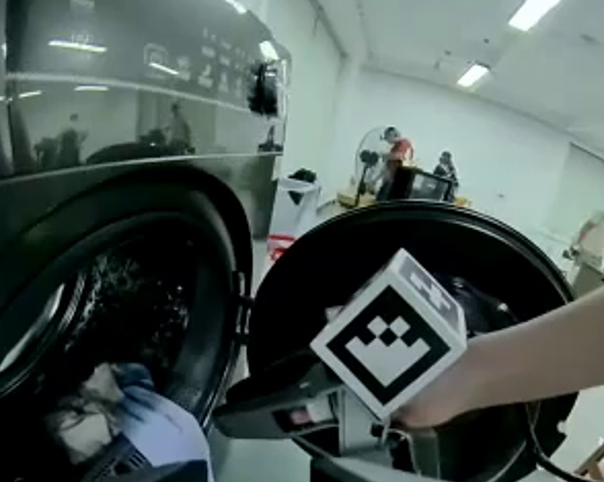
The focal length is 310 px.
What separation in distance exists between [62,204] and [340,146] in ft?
17.903

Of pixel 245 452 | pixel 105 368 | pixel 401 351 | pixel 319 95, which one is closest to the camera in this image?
pixel 401 351

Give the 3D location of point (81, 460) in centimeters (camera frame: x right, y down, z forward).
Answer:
(-32.4, 31.4, 30.9)

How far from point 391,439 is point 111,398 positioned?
0.450 meters

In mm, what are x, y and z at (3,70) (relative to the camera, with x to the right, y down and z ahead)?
(-109, -74, 84)

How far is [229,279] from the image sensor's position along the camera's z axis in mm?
407

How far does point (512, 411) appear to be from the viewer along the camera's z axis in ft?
0.984

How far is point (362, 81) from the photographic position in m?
5.235

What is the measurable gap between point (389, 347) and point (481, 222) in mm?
209

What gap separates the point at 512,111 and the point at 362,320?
6.313 m

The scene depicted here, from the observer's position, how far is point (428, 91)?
5099 millimetres

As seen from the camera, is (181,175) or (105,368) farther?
(105,368)

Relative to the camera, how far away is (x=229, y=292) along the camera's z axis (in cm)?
42.0

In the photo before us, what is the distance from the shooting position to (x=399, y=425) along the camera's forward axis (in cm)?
19.9

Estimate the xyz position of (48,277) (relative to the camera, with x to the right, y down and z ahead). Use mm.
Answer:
(-129, 13, 128)

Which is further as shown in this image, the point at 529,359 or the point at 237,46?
the point at 237,46

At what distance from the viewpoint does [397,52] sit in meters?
4.640

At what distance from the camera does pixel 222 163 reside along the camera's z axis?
27.6 centimetres

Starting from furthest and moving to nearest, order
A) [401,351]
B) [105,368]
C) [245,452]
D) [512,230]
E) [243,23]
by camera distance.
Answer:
1. [245,452]
2. [105,368]
3. [512,230]
4. [243,23]
5. [401,351]

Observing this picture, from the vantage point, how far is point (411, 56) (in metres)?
4.619

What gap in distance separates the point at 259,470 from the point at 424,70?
5.787 metres

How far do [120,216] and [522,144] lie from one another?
250.95 inches
